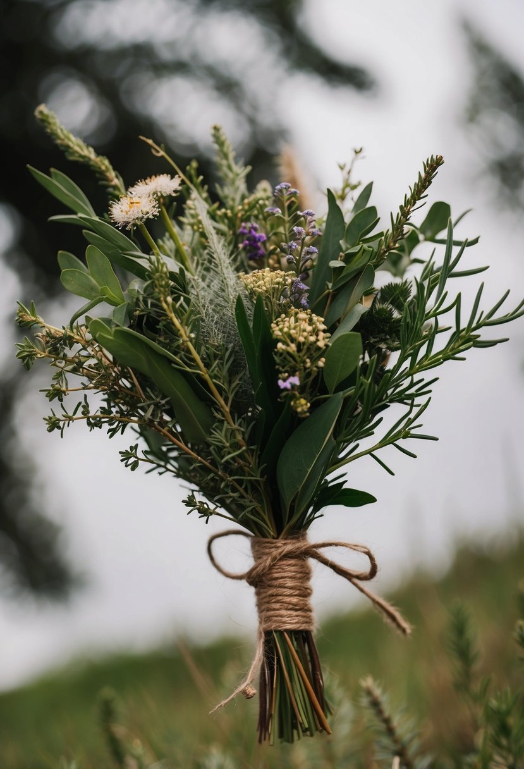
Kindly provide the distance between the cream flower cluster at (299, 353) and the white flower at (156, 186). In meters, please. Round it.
0.13

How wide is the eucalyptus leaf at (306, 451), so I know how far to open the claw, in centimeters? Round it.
3

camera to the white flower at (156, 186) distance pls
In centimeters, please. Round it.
64

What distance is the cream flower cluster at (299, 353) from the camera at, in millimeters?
618

